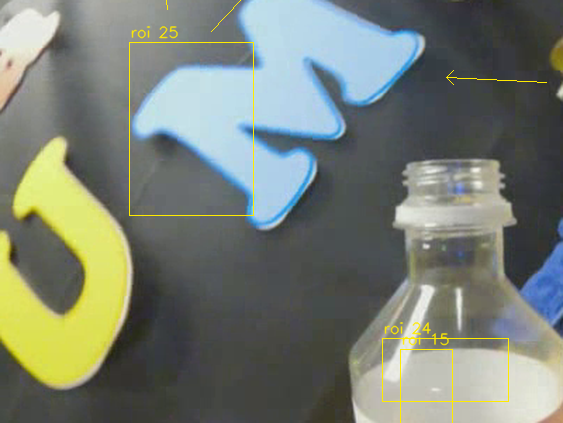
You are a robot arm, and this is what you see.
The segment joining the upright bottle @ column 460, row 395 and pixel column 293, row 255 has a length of 51 cm.
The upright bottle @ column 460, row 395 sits 9 cm from the camera.
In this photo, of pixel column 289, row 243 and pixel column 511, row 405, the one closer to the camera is pixel column 511, row 405.
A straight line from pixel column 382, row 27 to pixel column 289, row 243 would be 41 cm long.
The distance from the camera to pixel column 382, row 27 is 66 cm.
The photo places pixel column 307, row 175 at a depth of 61 cm.
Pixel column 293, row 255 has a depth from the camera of 59 cm.
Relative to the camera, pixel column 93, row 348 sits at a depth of 61 cm.
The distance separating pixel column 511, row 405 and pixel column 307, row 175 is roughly 54 cm.
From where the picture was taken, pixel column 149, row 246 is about 63 cm away.
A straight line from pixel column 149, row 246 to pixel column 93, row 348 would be 19 cm long.
